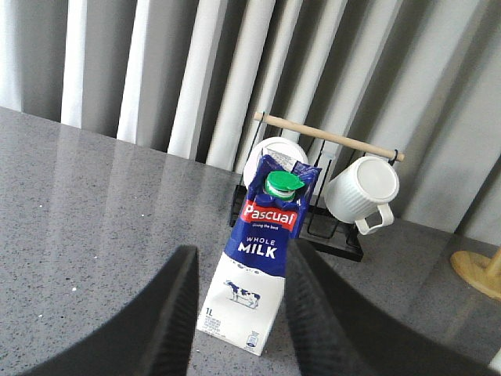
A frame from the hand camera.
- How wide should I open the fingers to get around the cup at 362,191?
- about 115 millimeters
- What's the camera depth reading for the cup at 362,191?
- about 557 millimeters
